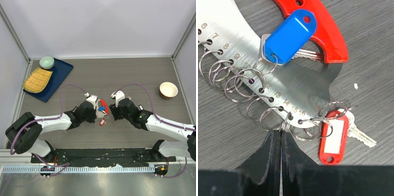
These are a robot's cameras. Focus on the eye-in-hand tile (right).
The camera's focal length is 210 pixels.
**Can the hand, opened 0.05 m, get around the blue tag at (289, 37)?**
yes

**what is distance of the red tag at (333, 138) to the camera**
0.178 m

**wondering how long the blue tag at (289, 37) is**
0.049 m

